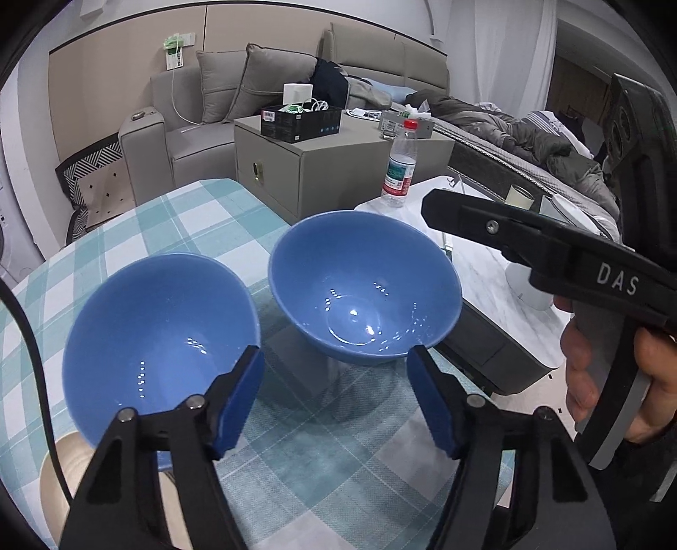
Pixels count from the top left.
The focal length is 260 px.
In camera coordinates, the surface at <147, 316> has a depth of 7.5in.
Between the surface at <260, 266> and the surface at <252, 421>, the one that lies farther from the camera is the surface at <260, 266>.
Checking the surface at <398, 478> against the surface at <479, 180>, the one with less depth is the surface at <398, 478>.
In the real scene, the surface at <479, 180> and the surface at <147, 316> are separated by 58.9in, point to point.
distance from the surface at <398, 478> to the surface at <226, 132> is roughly 52.1in
